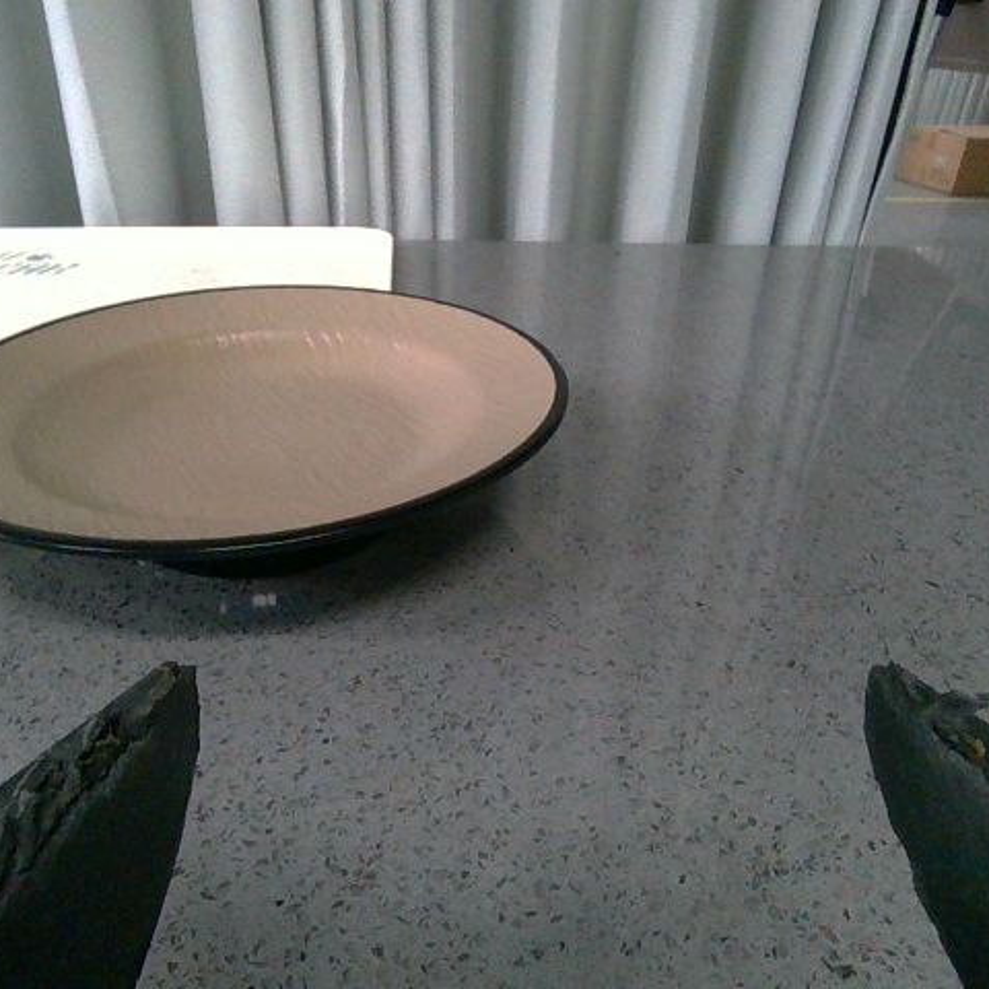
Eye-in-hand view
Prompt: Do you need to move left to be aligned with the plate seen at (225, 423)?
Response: Yes.

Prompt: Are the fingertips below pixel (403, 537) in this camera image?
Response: Yes.

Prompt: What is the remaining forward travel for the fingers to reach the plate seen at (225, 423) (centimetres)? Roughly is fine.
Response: 22 cm.

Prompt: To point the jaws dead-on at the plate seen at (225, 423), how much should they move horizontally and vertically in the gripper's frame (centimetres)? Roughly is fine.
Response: Left by 10 cm; down by 6 cm.

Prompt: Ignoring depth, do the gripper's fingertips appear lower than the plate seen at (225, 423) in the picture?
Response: Yes.

